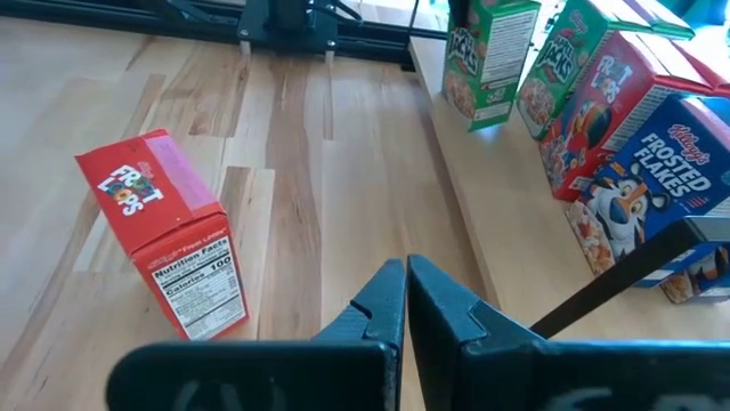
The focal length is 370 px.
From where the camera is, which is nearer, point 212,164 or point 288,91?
point 212,164

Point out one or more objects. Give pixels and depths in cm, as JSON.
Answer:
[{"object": "shelf", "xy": [479, 217], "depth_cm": 29.7}, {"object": "tabletop", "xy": [295, 148], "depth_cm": 37.4}, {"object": "red cereal box", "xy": [165, 233], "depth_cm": 15.7}]

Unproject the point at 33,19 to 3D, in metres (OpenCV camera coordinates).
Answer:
(-0.401, -0.219, 0.435)

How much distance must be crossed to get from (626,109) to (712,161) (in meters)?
0.069

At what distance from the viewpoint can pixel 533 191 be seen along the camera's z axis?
326mm

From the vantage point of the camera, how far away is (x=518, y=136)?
1.234ft

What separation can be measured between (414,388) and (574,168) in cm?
21.2

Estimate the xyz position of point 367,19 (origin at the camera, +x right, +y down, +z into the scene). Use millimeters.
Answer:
(-6, -283, 562)

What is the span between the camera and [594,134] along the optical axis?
28.1 centimetres

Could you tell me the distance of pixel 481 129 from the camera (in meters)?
0.374

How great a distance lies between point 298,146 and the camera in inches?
14.82

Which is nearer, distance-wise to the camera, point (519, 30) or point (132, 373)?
point (132, 373)

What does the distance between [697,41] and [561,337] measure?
10.03 inches

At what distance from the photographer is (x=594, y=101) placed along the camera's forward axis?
286mm

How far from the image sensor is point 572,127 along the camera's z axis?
12.32 inches

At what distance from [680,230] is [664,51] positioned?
0.201 m

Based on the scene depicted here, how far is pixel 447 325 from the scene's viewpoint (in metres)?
0.065
